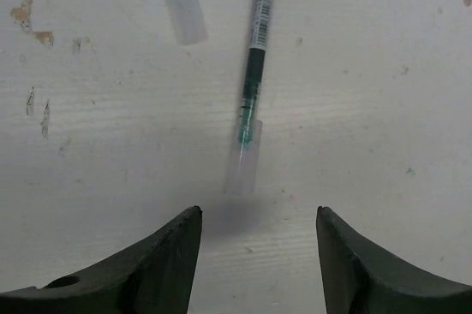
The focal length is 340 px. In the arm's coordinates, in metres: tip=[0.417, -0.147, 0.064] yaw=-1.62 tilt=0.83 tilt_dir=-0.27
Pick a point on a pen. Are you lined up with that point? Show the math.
Pen: at (244, 151)
Spot straight below the gripper: (244, 196)
Error right in the image ~ 0.000 m
Error up in the image ~ 0.027 m
Image right, in the arm's axes = (cos(yaw), sin(yaw)) = (cos(-1.62), sin(-1.62)) = (-0.049, -0.999)
Image up, in the arm's axes = (-sin(yaw), cos(yaw)) = (0.999, -0.049)
Move = error right * image right + error up * image up = 0.000 * (-0.049, -0.999) + 0.027 * (0.999, -0.049) = (0.027, -0.001) m
Target = tip + move = (0.417, -0.147) + (0.027, -0.001) = (0.444, -0.148) m
Length of the move = sqrt(0.027**2 + (-0.001)**2) = 0.027 m
Lined up (within 0.02 m)? 0.027 >= 0.02, so no
